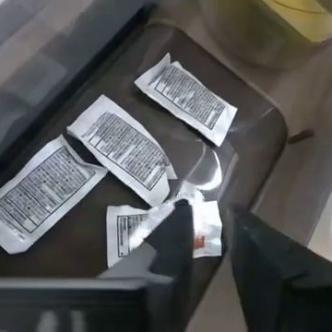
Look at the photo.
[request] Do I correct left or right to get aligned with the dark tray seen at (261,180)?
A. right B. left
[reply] A.
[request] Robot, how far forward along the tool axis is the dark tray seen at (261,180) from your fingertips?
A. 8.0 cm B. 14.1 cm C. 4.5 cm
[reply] A.
